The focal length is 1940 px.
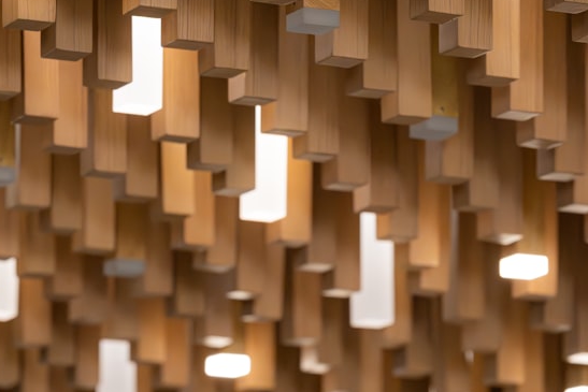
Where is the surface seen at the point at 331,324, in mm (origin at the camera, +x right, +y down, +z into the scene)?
(99, 339, 5108)

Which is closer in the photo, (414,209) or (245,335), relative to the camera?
(414,209)

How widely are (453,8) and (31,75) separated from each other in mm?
904

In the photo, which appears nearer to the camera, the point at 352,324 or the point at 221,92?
the point at 221,92

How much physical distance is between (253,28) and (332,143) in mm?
390

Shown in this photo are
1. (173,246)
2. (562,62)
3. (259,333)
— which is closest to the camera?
(562,62)

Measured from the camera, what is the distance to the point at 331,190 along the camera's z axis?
4.58 metres

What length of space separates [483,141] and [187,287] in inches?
42.2

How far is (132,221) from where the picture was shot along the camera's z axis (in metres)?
4.66

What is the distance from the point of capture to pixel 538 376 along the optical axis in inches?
203

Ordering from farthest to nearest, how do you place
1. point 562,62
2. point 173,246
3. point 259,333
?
point 259,333
point 173,246
point 562,62

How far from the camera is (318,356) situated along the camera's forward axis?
16.8 feet

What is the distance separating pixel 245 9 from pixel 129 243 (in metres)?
1.25

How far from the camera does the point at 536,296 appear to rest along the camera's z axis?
4692 mm

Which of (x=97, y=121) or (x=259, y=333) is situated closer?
(x=97, y=121)

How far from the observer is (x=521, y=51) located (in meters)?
3.68

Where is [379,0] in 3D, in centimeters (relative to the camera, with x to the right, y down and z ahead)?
(16, -36, 360)

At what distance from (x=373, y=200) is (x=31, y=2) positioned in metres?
1.06

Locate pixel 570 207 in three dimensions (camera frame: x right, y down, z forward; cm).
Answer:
(59, 3, 418)

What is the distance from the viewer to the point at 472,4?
338 centimetres

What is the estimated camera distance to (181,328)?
531 centimetres

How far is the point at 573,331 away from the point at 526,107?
1307mm

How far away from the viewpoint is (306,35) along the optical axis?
12.6ft
